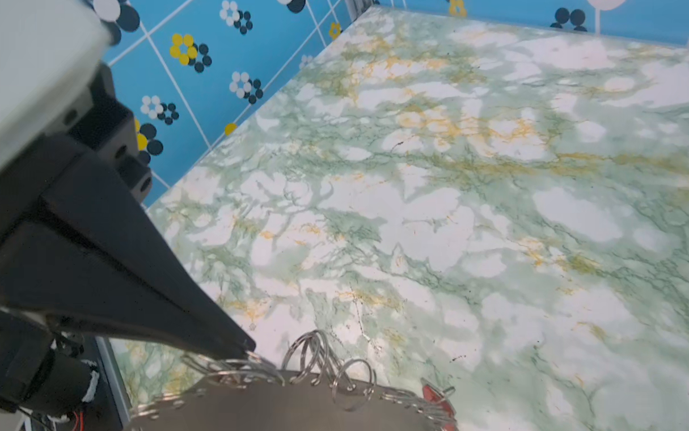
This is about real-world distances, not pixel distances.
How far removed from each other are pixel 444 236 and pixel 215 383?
0.316 meters

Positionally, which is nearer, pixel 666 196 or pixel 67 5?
pixel 67 5

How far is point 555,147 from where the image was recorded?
430 mm

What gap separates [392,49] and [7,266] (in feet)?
2.182

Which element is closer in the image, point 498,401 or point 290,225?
point 498,401

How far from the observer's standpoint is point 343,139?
575 mm

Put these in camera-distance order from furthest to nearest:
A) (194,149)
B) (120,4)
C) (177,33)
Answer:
(194,149) > (177,33) > (120,4)

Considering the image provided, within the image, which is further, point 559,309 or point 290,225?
point 290,225

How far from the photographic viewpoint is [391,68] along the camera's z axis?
640 millimetres

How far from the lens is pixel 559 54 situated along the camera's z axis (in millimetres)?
517

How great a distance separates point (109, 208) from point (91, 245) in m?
0.011

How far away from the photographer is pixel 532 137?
45.0cm

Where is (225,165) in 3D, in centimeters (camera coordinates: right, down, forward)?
(-19.8, -7.6, 65.1)

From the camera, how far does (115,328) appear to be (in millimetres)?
119

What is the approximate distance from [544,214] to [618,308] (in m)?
0.107

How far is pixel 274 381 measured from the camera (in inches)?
5.70

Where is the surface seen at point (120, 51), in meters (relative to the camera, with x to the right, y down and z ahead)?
(-0.357, -0.241, 0.629)

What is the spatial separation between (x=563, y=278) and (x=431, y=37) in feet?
1.484

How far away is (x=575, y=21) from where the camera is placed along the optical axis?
562 mm

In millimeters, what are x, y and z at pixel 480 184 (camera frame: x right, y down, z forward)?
(152, -31, 436)

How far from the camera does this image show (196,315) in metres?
0.124

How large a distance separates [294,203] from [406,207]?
0.525ft

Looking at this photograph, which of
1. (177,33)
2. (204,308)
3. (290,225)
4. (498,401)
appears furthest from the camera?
(177,33)
